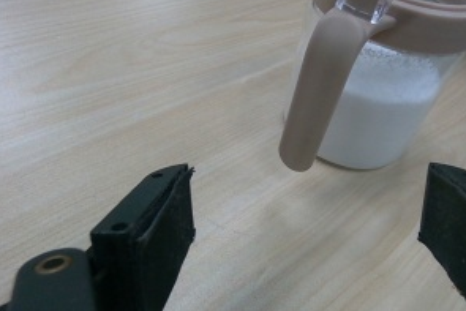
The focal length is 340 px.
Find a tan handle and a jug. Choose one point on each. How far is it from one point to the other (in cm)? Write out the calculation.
Tan handle: pixel (343, 33), depth ≈ 11.6 cm
Jug: pixel (394, 24), depth ≈ 12.8 cm
Gap across the image ≈ 2.3 cm
Depth gap = 12.8 − 11.6 = 1.2 cm
Total distance = √(gap across the image² + depth gap²) = √(2.3² + 1.2²) = 2.6 cm
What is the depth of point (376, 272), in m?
0.153
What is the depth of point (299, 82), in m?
0.132
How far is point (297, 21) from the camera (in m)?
0.312
